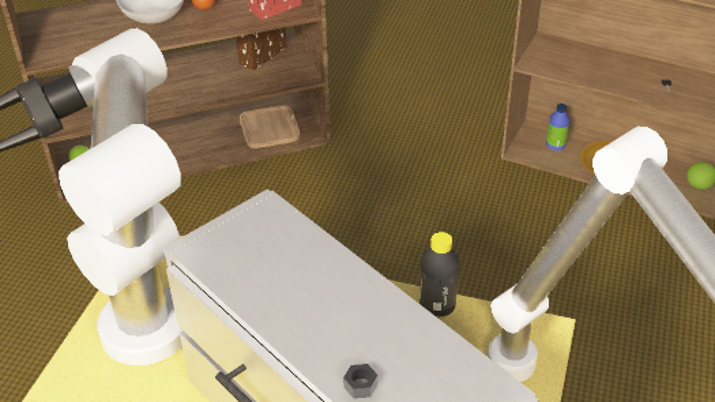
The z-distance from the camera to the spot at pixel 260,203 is 4.1 feet.
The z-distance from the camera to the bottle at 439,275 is 4.6 feet.
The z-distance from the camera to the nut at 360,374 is 3.4 feet.
